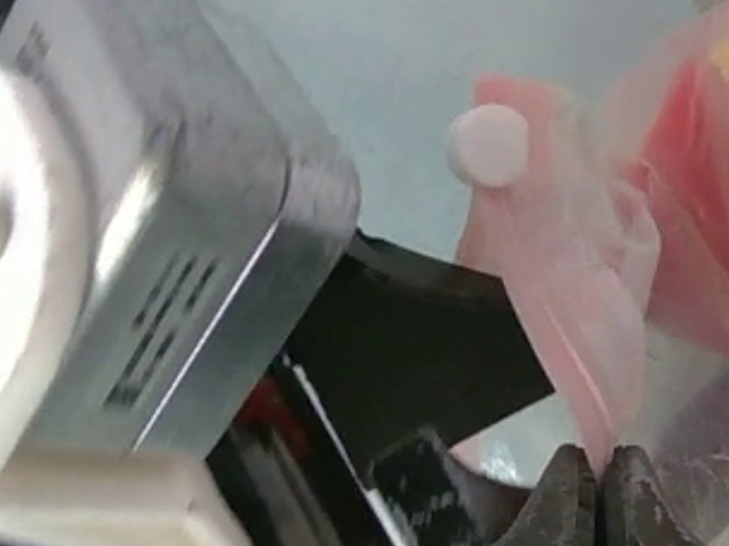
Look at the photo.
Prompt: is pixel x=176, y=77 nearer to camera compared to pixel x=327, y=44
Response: Yes

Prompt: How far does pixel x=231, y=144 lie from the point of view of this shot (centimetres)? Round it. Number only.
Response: 10

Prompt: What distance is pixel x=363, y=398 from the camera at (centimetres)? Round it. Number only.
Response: 22

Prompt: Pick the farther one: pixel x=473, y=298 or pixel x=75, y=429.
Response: pixel x=473, y=298

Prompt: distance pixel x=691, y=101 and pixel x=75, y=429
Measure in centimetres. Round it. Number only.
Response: 13

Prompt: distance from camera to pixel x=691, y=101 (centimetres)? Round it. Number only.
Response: 20

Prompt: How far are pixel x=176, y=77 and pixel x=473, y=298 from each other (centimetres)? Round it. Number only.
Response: 12

